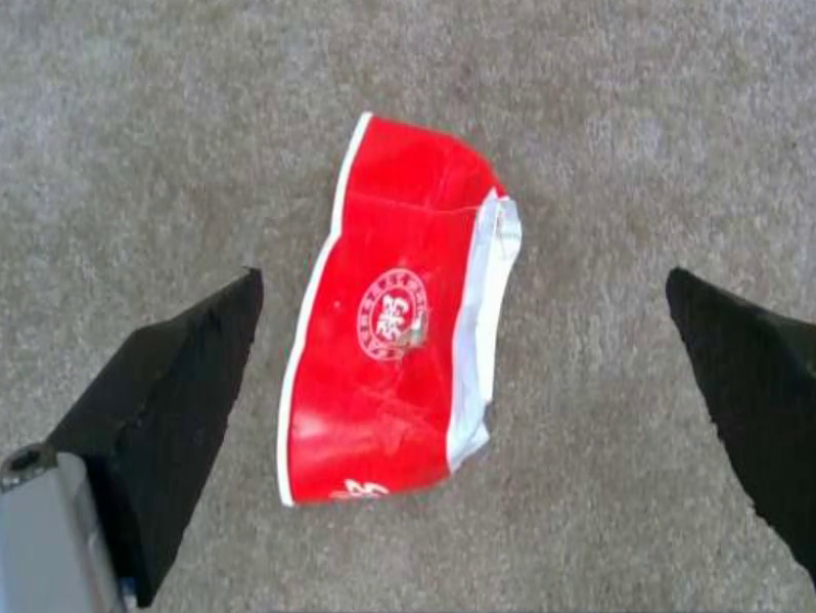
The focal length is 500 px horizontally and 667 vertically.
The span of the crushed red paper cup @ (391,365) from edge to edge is 4 in.
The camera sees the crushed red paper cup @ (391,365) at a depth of 9 in.
